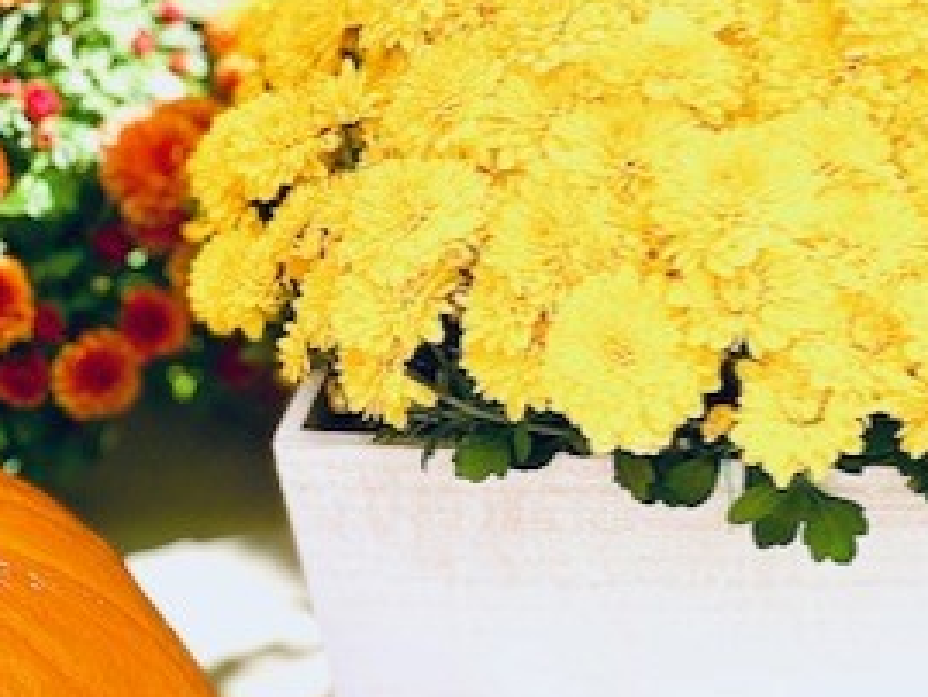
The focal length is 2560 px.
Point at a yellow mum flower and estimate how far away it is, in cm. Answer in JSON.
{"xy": [626, 364], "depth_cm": 74.2}
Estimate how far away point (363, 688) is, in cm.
88.1
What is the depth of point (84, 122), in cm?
108.1
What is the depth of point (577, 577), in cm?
83.2
